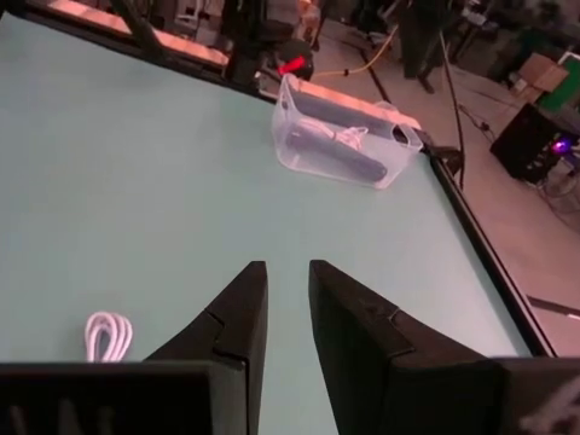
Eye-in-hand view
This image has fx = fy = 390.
Input: How far is the point at <477, 192> from where the picture was taken? Use cm. Digits only.
Output: 279.5
Input: Work out how far the point at <550, 192> is from the camera's viewpoint. Use cm. Digits only.
Output: 329.1
Input: Is the point at <58, 279> more distant from the camera than 40 centimeters? Return a boolean.
Output: false
Input: Camera distance of the point at <267, 400>? Use cm. Digits only.
Output: 29.1
Input: In this image, which is closer: the point at <204, 301> or the point at <505, 187>?
Output: point at <204, 301>
Input: From the camera, how far is the point at <314, 148>? Use cm. Digits only.
Output: 54.2
